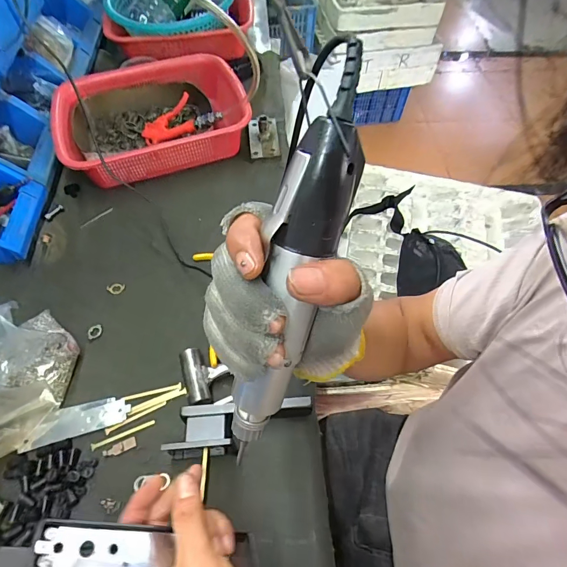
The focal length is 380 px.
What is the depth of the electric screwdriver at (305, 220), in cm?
21.9
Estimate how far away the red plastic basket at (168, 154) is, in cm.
76.3
